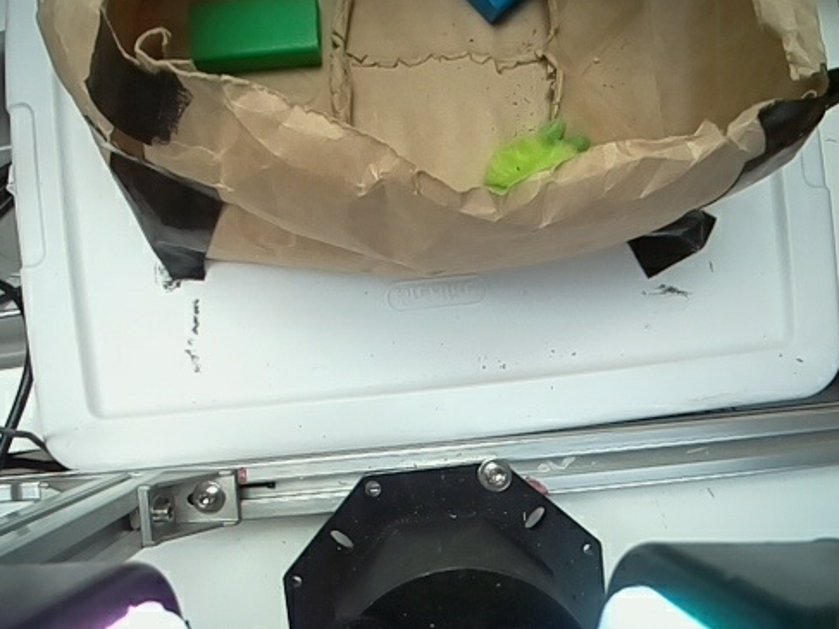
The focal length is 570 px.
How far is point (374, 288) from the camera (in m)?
0.28
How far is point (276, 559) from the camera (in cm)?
29.5
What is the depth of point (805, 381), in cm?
26.8
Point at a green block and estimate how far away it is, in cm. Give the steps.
Pixel: (257, 31)
Opposite edges: (190, 41), (319, 28)
Size in pixels = √((319 - 190)² + (41 - 28)²) = 130 px
Physical size ≈ 5.9 cm
Depth = focal length · physical size / size in pixels = 570 · 5.9 / 130 = 25.9 cm
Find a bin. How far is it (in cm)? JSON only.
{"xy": [424, 202], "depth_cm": 14.6}
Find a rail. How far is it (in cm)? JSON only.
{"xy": [545, 459], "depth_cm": 27.6}
